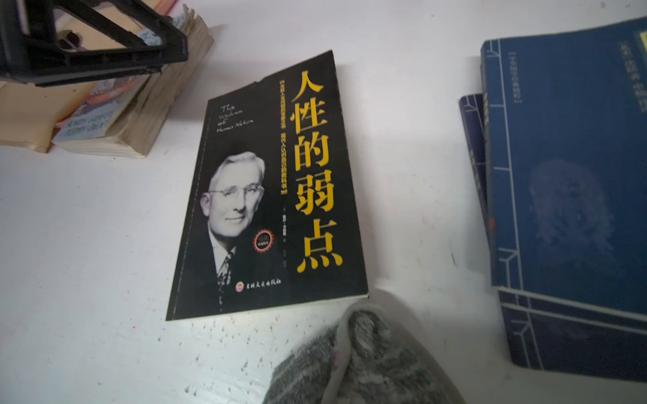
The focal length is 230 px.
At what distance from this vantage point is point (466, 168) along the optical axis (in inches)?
5.58

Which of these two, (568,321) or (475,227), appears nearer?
(568,321)

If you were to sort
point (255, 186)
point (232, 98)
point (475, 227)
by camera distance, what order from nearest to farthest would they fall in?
point (475, 227) < point (255, 186) < point (232, 98)

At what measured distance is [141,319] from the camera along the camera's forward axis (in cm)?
15.8

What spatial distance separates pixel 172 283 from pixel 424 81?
22.3cm

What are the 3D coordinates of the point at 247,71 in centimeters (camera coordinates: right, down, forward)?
(-8.0, -12.7, 24.2)

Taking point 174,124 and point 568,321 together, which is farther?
point 174,124

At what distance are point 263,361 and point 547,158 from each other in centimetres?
18.0

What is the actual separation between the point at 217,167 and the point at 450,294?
17.7 centimetres

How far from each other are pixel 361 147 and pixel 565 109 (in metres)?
0.109

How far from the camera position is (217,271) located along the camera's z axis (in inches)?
5.57

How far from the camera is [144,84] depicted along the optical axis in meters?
0.219

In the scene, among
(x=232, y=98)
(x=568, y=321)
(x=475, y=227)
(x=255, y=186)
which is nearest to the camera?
(x=568, y=321)

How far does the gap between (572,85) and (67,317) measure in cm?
37.3

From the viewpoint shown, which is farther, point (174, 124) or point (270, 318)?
point (174, 124)

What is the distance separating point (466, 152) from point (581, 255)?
7.3 cm

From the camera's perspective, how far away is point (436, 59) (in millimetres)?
178

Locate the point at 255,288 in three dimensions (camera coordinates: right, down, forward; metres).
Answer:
(-0.040, 0.047, 0.130)

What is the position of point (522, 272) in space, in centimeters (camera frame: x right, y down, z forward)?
(8.5, 2.8, 9.7)

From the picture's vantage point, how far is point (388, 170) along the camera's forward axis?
0.511 feet

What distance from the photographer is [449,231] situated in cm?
13.1

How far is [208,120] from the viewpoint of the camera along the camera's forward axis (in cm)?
20.3

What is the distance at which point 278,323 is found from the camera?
136 millimetres
